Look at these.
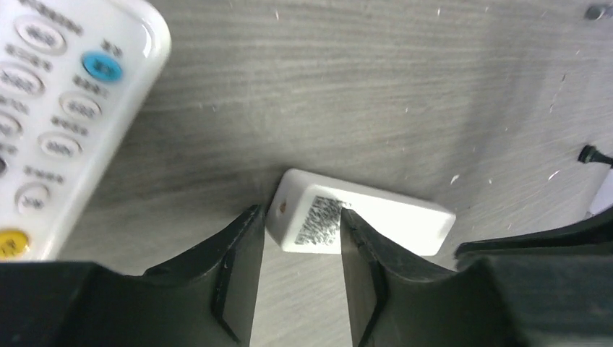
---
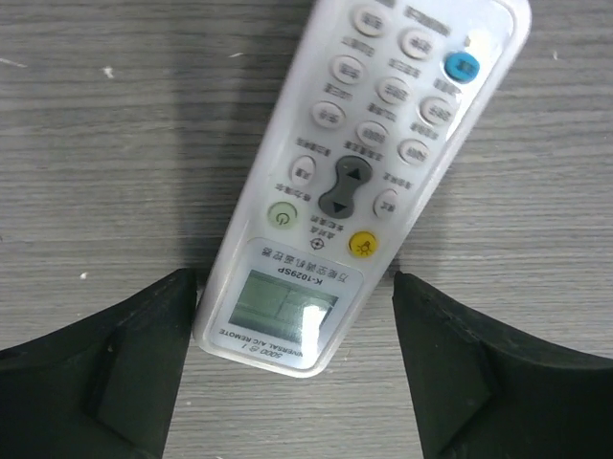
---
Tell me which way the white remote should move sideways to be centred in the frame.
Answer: Left.
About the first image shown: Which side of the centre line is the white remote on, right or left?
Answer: Left.
